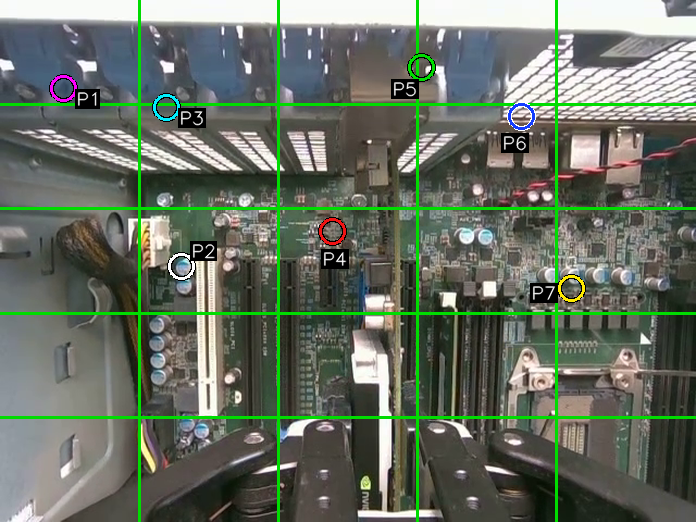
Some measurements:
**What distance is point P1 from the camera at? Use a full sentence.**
The distance from the camera to point P1 is 10.6 cm.

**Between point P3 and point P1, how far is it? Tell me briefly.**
Straight-line distance, point P1 to point P3: 2.5 cm.

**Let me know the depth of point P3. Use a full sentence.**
Along the camera's viewing axis, point P3 is 11.2 cm out.

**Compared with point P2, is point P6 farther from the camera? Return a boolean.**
False

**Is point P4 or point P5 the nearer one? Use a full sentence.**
Comparing point P4 with point P5, the nearer to the camera is point P5.

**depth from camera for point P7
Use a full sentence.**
Point P7 lies at roughly 23.0 cm from the camera.

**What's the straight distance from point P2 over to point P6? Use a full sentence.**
The Euclidean distance from point P2 to point P6 measures 17.6 cm.

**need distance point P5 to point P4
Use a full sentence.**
Point P4 lies at a distance from point P5 of about 12.1 cm.

